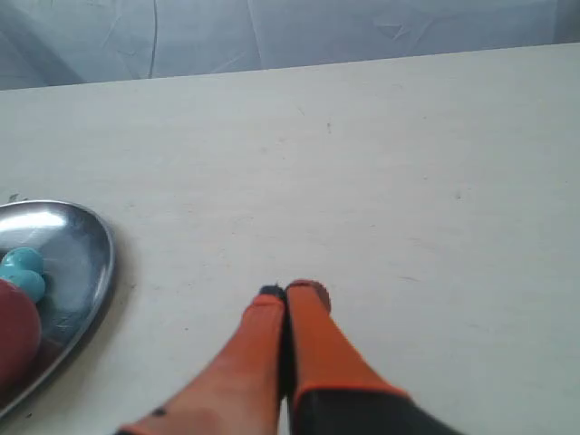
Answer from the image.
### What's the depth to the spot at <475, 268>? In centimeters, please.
32.8 cm.

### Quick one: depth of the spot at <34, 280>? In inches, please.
14.1 in or so.

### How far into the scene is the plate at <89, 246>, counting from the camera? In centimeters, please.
About 40.3 cm.

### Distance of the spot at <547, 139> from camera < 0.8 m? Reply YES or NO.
YES

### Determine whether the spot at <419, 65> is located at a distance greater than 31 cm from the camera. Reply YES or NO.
YES

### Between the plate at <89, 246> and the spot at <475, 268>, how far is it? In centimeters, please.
I get 32.4 cm.

